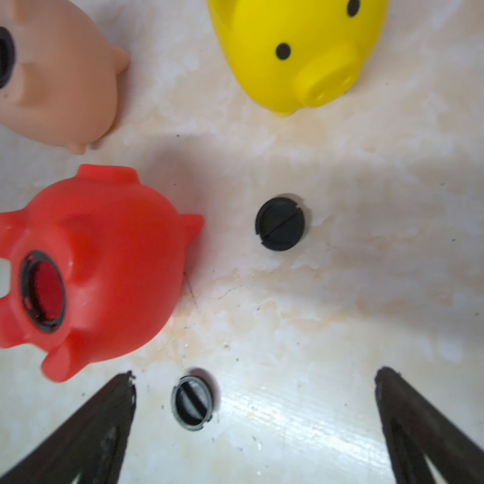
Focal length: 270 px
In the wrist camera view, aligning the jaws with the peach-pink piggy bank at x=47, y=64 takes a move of sixteen centimetres left and ten centimetres up.
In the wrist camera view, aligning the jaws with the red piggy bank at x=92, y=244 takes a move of nine centimetres left and two centimetres up.
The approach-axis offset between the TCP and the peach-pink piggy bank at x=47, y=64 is seventeen centimetres.
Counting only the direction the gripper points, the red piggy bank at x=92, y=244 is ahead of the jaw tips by seven centimetres.
